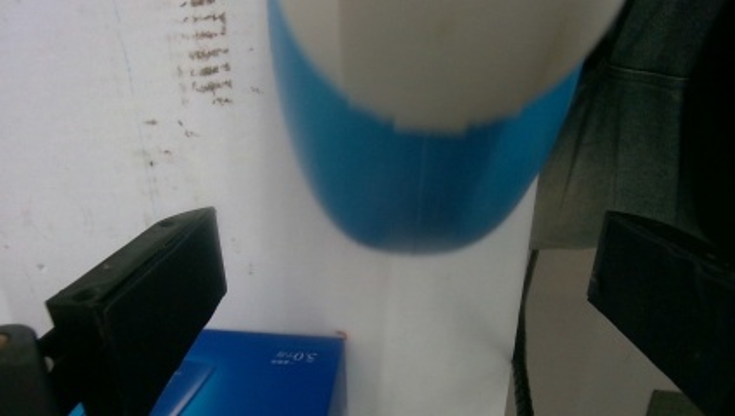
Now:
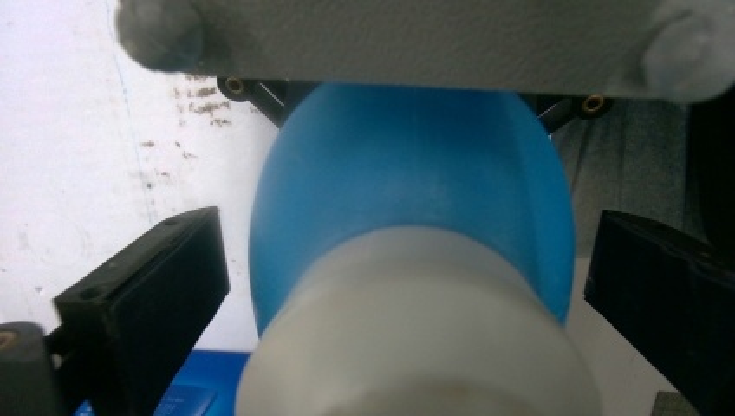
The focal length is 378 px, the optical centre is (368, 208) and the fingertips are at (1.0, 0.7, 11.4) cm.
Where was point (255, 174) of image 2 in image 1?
[256, 154]
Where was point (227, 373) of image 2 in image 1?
[229, 351]
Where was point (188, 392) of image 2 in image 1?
[189, 367]
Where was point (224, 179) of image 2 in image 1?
[225, 157]
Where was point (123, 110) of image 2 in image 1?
[128, 88]
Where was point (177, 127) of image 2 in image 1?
[180, 105]
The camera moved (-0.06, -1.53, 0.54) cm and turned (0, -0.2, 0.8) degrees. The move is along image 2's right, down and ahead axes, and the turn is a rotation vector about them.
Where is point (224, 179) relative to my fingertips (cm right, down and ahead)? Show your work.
In image 1: (225, 157)
Lens distortion: small
Without the rotation = (225, 157) rotated by (0, 0.2, -0.8) degrees = (226, 159)
Shift in y = 159 - 179 = -20 px
Pixels from centre = 159 - 208 = -49 px
Depth = (focal length * move down - pixels from centre * move ahead) / shift = (378 * (-1.53) - (-49) * 0.54) / (-20) = (-578.34 - (-26.46)) / (-20) = -551.88 / (-20) = 27.6 cm
Right of the camera = (x - centre x) * depth / focal length = (224 - 368) * 27.6 / 378 = -10.5 cm
Down from the camera = (y - centre y) * depth / focal length = (179 - 208) * 27.6 / 378 = -2.1 cm
Offset = (right, down, depth) - fingertips = (-10.5, -2.1, 27.6) - (1.0, 0.7, 11.4) = (-11.5, -2.8, 16.2) cm
Would closing now pinch that exact spot? no
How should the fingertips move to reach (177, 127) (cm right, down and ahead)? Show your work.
In image 1: (180, 105)
Lens distortion: small
Without the rotation = (180, 105) rotated by (0, 0.2, -0.8) degrees = (180, 108)
Shift in y = 108 - 127 = -19 px
Pixels from centre = 108 - 208 = -100 px
Depth = (focal length * move down - pixels from centre * move ahead) / shift = (378 * (-1.53) - (-100) * 0.54) / (-19) = (-578.34 - (-54)) / (-19) = -524.34 / (-19) = 27.6 cm
Right of the camera = (x - centre x) * depth / focal length = (177 - 368) * 27.6 / 378 = -13.9 cm
Down from the camera = (y - centre y) * depth / focal length = (127 - 208) * 27.6 / 378 = -5.9 cm
Offset = (right, down, depth) - fingertips = (-13.9, -5.9, 27.6) - (1.0, 0.7, 11.4) = (-14.9, -6.6, 16.2) cm
Would closing now pinch that exact spot? no
